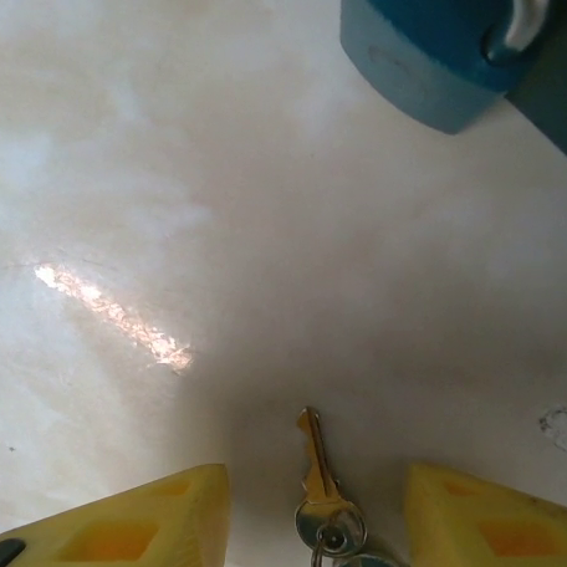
- With x increasing toward the image's left edge, which of the key seen at x=312, y=454 or the padlock seen at x=439, y=64 has the smaller x?
= the padlock
- If a tool must reach the key seen at x=312, y=454 from the side not facing the padlock seen at x=439, y=64, is that right or left, from the camera's view?
= left
